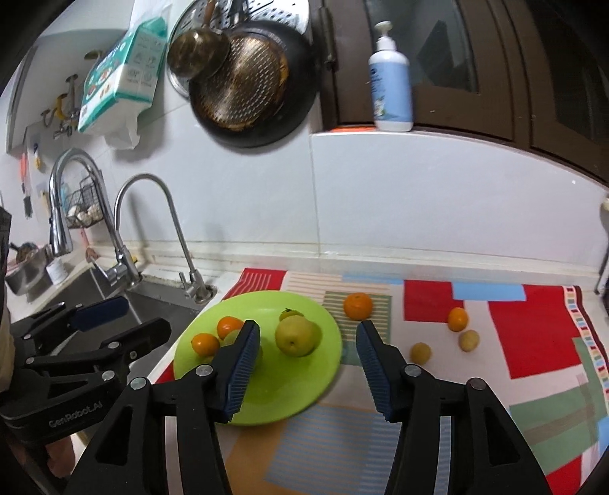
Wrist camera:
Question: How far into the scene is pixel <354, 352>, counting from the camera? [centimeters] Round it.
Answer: 27 cm

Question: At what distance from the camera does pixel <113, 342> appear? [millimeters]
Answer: 88 mm

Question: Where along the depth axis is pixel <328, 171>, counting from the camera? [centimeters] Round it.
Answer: 34 cm

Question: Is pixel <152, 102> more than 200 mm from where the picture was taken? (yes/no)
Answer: Yes

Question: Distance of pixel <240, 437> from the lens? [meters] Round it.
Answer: 0.18 m

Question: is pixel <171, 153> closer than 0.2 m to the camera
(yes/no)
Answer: No

